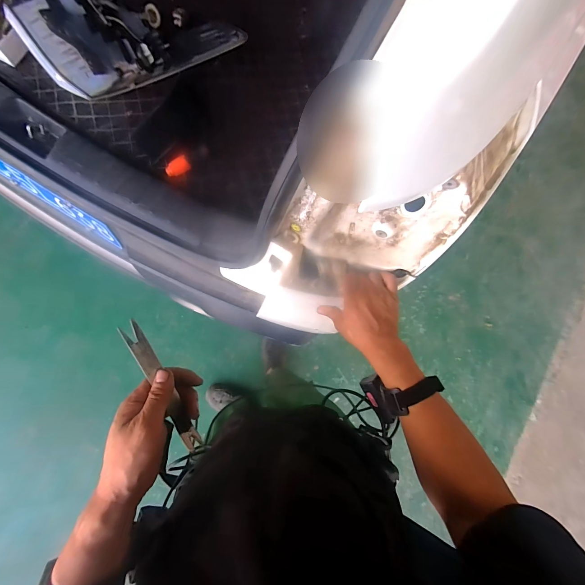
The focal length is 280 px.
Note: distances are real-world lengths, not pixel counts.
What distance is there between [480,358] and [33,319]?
2271mm

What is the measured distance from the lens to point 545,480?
1.445m

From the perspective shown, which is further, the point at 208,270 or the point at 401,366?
the point at 208,270

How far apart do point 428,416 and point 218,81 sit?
0.837m

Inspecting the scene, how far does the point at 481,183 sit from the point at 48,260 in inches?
68.14

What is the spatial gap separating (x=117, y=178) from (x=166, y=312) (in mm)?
815

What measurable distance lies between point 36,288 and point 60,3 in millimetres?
1251

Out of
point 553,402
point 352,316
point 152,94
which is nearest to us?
point 352,316

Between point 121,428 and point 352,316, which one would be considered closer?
point 121,428

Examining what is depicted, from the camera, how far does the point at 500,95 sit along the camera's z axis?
302mm

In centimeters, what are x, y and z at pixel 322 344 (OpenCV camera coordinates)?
(14.8, 26.2, 140.6)

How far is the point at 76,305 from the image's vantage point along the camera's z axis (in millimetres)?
1343

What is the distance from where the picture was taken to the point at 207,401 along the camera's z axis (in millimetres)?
1263

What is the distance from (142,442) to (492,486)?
374 millimetres

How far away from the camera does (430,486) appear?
0.341 meters

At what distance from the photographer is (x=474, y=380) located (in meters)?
1.526

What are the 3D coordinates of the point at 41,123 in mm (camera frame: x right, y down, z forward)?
(-557, -374, 628)

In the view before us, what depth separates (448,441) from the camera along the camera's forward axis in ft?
1.096

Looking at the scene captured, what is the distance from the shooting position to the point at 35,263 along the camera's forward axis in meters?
1.354

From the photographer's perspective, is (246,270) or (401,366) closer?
(401,366)

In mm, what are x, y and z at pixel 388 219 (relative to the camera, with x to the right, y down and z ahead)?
(147, -112, 435)

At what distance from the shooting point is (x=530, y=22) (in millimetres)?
289

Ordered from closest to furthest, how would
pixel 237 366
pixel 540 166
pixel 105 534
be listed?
pixel 105 534 < pixel 237 366 < pixel 540 166
